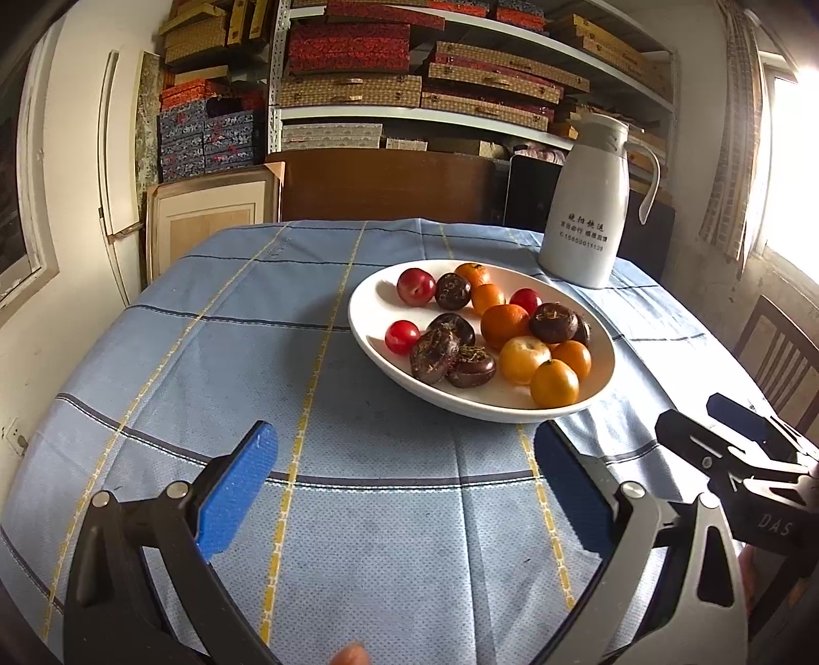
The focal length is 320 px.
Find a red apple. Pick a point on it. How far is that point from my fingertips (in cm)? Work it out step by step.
Where the fingertips would meet: at (404, 419), depth ≈ 13.1 cm
Red apple: at (416, 285), depth ≈ 31.8 cm
Ahead = object depth - fingertip depth = 31.8 - 13.1 = 18.7 cm
Right of the fingertips ≈ 1.2 cm
Down from the fingertips ≈ -8.8 cm
Distance = √(ahead² + right² + down²) = √(18.7² + 1.2² + (-8.8)²) = 20.7 cm
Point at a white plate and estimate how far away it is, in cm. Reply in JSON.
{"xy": [376, 306], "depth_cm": 30.9}
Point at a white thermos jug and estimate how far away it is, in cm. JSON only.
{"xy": [587, 213], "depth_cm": 41.0}
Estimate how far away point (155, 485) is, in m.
0.14
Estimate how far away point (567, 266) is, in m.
0.47
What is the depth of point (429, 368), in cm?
21.9
